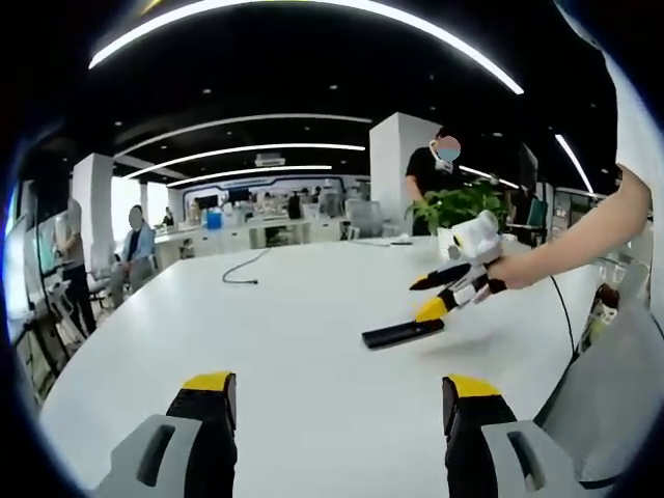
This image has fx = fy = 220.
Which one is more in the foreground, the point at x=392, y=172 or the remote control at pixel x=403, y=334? remote control at pixel x=403, y=334
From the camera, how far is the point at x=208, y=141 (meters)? 3.054
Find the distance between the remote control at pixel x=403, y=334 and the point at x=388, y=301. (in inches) 6.0
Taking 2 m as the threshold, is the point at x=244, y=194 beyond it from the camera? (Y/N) Y
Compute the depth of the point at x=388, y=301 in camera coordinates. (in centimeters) 48.1
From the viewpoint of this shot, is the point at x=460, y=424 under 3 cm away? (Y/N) N
